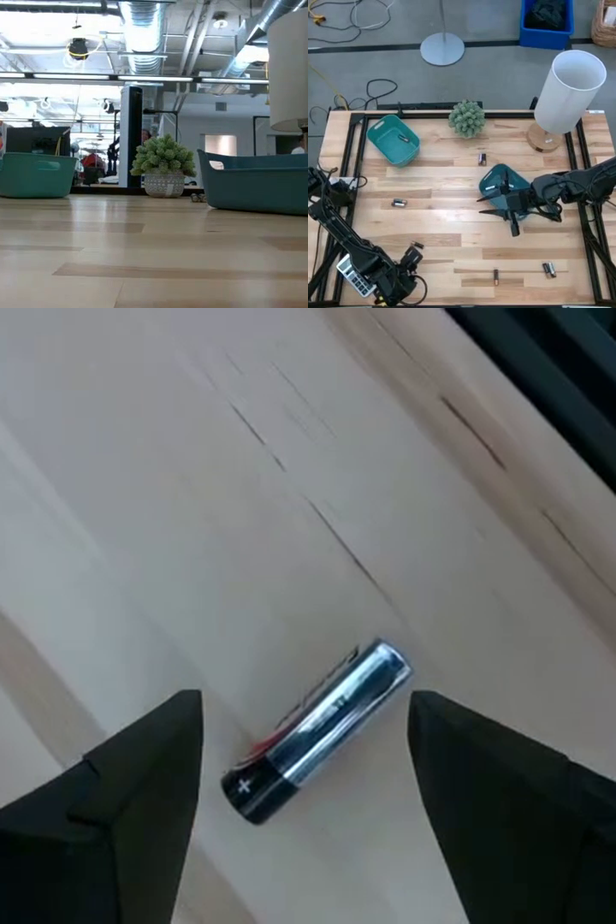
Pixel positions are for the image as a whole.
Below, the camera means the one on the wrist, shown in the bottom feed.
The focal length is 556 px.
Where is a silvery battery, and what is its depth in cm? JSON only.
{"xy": [320, 733], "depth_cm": 11.5}
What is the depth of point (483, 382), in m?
0.118
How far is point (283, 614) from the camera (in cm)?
12.5
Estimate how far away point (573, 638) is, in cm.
11.6
